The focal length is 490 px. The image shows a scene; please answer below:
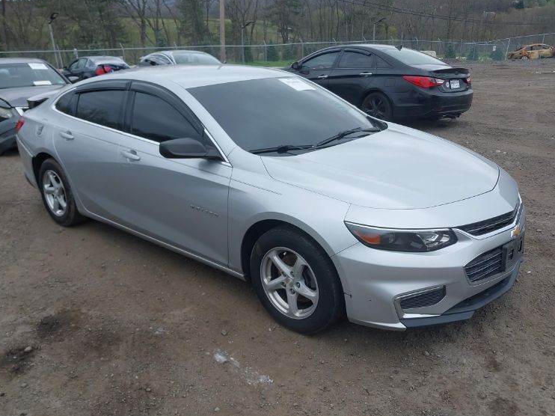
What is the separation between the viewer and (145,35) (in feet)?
189

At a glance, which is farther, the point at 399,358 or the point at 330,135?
the point at 330,135

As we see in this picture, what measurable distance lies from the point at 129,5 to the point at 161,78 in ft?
195

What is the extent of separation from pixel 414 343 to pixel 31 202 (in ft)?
16.2

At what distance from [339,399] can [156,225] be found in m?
2.06

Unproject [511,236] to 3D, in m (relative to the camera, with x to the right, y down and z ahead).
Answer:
(1.47, 0.18, 3.06)

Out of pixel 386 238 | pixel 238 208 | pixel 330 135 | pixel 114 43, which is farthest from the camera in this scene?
pixel 114 43

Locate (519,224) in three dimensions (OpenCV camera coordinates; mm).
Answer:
(1597, 111, 3206)

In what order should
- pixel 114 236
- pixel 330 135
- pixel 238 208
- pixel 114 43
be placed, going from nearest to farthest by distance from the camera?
1. pixel 238 208
2. pixel 330 135
3. pixel 114 236
4. pixel 114 43

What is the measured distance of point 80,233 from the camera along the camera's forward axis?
501cm

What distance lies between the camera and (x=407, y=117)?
8.78 meters

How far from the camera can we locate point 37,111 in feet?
17.5

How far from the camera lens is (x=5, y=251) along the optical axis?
15.4ft

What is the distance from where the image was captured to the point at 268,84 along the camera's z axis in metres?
4.24

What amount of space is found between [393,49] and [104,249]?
23.1 feet

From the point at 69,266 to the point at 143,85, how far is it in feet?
5.62

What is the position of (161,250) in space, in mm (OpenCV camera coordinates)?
(-1071, 391, 4568)

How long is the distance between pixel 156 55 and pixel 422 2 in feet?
204

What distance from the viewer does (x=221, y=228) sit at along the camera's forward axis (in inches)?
136

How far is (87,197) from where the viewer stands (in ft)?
15.1

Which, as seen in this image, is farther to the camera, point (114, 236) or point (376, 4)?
point (376, 4)

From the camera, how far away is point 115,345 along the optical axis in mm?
3233

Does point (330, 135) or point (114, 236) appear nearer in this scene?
point (330, 135)
